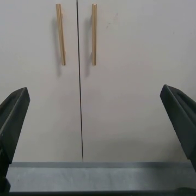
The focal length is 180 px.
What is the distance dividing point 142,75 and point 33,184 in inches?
26.54

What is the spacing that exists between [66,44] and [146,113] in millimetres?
349

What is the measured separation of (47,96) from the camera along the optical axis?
0.555 metres

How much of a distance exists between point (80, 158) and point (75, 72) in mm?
409

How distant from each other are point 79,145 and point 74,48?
1.305 feet

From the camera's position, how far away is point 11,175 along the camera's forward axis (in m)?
0.792

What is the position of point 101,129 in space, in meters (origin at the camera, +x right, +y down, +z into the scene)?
(0.013, 0.117, 0.653)

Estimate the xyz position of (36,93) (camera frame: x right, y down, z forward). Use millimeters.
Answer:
(-195, -15, 546)

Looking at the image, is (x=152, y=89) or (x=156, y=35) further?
(x=152, y=89)

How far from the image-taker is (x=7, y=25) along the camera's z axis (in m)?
0.425

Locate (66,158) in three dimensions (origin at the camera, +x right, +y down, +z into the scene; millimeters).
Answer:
(-138, 258, 744)

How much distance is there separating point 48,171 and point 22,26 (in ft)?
2.178

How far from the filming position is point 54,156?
2.403 feet

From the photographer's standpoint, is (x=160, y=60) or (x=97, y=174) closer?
(x=160, y=60)

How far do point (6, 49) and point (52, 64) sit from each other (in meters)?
0.128

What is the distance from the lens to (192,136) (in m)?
0.094

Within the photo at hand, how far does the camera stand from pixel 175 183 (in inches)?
32.40

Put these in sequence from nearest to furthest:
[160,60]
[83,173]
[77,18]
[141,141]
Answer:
[77,18] → [160,60] → [141,141] → [83,173]

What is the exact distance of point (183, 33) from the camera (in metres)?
0.467

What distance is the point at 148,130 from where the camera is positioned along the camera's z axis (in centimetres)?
66.8

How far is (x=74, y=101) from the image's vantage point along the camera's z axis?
57.3cm

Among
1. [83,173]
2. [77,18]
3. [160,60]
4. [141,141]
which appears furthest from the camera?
[83,173]

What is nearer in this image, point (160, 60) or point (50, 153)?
point (160, 60)
